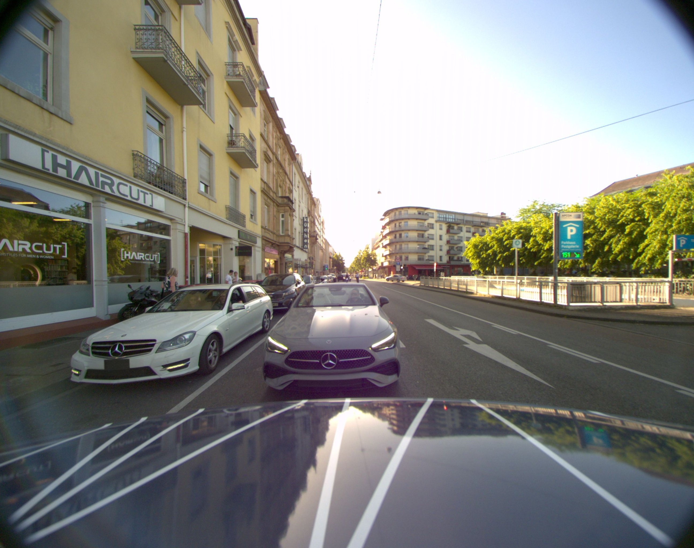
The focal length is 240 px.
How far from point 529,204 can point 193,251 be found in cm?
5156

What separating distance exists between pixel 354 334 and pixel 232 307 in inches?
140

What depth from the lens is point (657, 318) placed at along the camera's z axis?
815 cm

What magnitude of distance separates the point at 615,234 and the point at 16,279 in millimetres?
32657

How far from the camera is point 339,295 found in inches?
182

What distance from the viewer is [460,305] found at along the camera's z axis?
1277cm

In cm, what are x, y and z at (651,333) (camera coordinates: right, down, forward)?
(840, 157, 676)

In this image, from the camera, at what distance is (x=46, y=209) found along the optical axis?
731 centimetres

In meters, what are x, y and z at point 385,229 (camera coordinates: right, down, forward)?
(11.41, -14.37, 75.04)

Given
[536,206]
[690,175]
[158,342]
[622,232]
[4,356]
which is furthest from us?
[536,206]

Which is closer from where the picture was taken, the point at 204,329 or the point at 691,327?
the point at 204,329

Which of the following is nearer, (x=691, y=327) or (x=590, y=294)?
(x=691, y=327)

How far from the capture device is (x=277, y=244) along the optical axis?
74.5 feet

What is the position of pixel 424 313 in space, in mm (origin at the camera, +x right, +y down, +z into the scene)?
(3120, 1512, 10029)

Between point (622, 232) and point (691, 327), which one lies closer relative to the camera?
point (691, 327)

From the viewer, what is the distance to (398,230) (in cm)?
6163

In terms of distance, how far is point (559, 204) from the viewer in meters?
42.5

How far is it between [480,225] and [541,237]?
5144cm

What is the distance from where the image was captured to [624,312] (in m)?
9.40

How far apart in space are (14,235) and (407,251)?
5792cm

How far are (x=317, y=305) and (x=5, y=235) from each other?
1184 cm

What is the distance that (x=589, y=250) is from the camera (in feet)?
64.4

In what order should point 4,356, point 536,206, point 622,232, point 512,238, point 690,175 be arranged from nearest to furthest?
point 4,356 < point 690,175 < point 622,232 < point 512,238 < point 536,206
